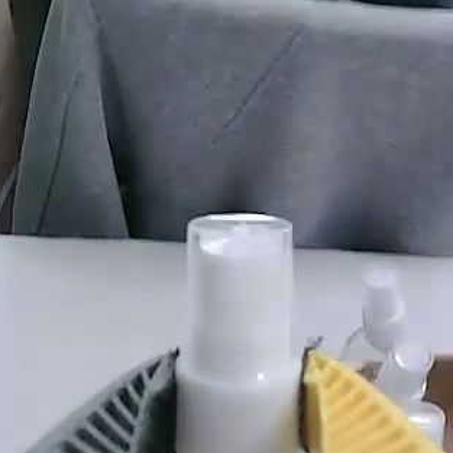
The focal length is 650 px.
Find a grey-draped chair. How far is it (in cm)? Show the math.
Position in the image: (363, 102)
Opposite edges: (327, 248), (347, 1)
Size in the image = √((347 − 327)² + (248 − 1)²) = 248 px
Actual size ≈ 21.3 cm
Distance = focal length × actual size / size in the image = 650 × 21.3 / 248 = 55.8 cm
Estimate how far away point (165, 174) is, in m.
0.608
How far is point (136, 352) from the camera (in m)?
0.464
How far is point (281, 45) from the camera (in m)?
0.516
